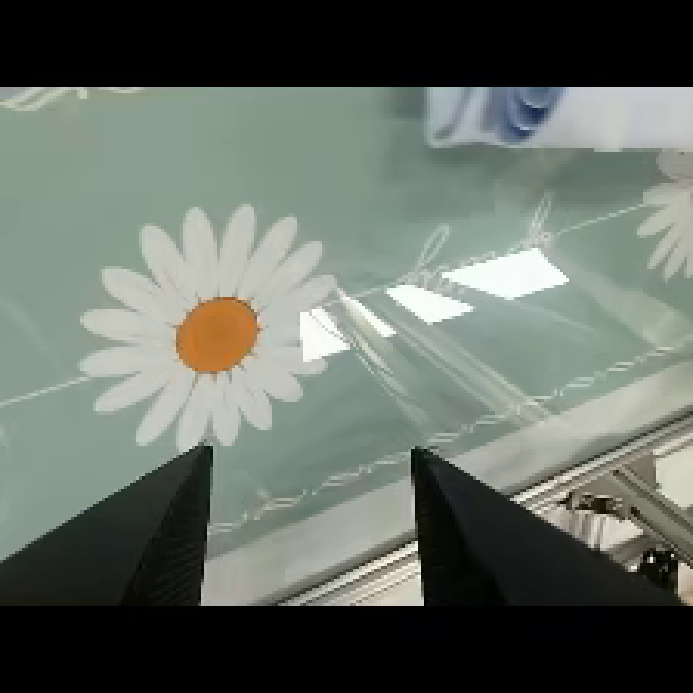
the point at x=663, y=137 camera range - 15.7 inches
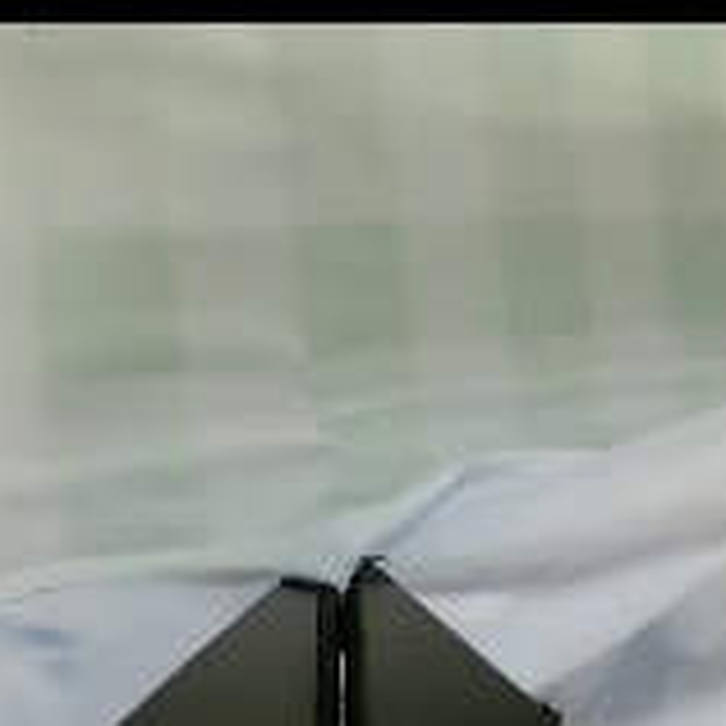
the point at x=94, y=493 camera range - 11.1 inches
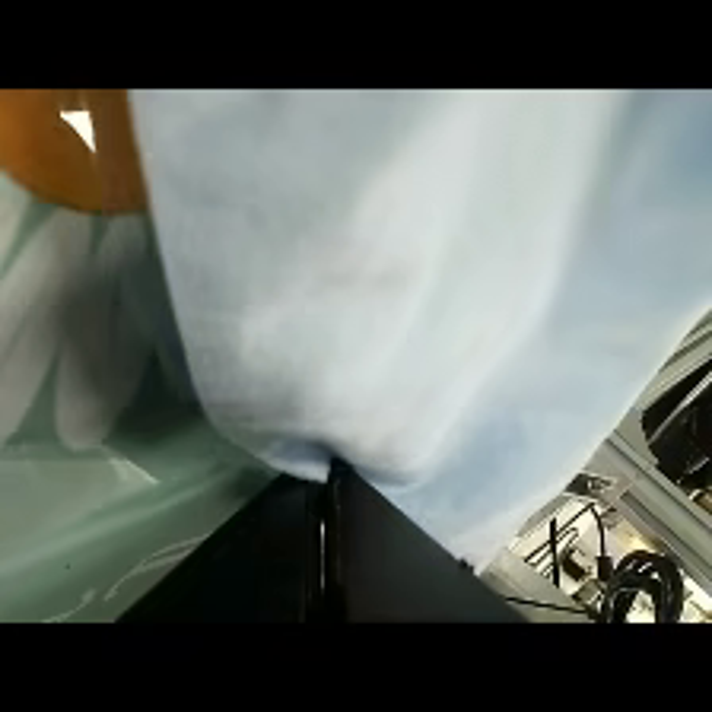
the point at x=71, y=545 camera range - 5.4 inches
